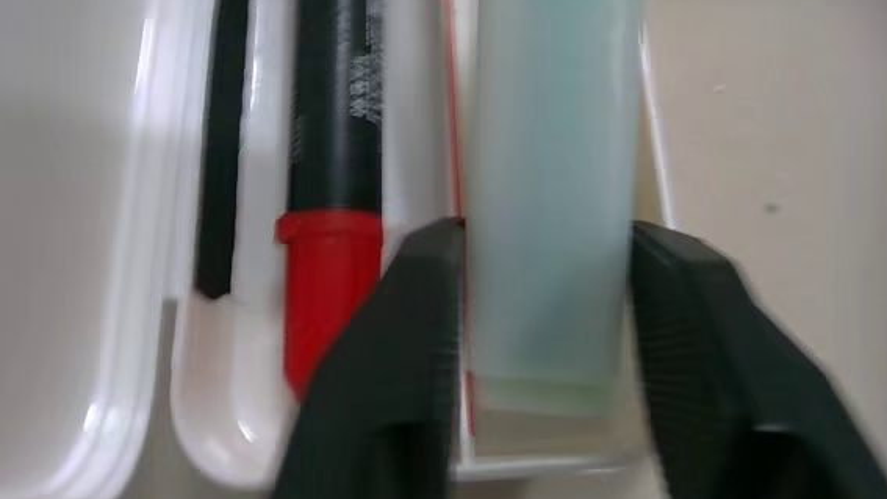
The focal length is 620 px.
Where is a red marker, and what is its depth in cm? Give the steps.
Pixel: (332, 85)
Endpoints: (294, 110), (383, 110)
Size in pixels = 383 − 294 = 89 px
Actual size ≈ 1.6 cm
Distance = focal length × actual size ÷ size in pixels = 620 × 1.6 ÷ 89 = 11.1 cm
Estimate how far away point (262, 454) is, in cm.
10.8
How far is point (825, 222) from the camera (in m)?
0.117
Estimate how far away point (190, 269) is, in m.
0.114
